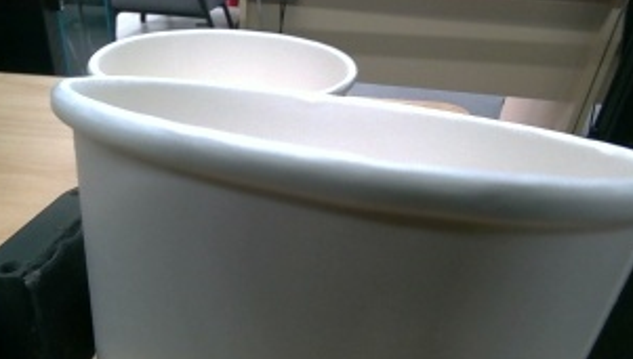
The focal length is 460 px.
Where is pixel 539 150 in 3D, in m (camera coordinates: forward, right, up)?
(0.092, 0.043, 0.006)

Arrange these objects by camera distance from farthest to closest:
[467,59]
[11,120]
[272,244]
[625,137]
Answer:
[467,59] > [625,137] > [11,120] > [272,244]

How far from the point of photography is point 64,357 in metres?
0.066

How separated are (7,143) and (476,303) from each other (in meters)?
0.359

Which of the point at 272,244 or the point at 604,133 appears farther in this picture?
the point at 604,133

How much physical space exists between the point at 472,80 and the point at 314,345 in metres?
1.691

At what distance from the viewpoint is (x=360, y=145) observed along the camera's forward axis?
0.370 ft

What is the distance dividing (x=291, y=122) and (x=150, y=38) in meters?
0.091

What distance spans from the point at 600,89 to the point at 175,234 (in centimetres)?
181.4

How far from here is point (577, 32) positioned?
1530 mm

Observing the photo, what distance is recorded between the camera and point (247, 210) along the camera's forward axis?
0.046 m

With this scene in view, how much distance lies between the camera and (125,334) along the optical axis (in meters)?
0.060

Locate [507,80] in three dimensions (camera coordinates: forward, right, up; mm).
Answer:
(1616, 655, 341)

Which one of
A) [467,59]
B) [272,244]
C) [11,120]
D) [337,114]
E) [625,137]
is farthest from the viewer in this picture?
[467,59]

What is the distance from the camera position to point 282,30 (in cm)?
151.3

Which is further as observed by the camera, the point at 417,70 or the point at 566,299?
the point at 417,70

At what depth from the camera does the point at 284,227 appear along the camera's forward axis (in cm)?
4.6

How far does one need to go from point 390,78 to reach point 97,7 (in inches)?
47.31

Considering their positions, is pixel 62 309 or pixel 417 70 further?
pixel 417 70

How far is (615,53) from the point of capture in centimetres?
151.0

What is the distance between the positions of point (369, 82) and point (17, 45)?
1.139 meters

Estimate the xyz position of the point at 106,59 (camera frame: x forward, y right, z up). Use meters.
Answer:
(0.139, -0.066, 0.038)

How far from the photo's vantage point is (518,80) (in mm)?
1616
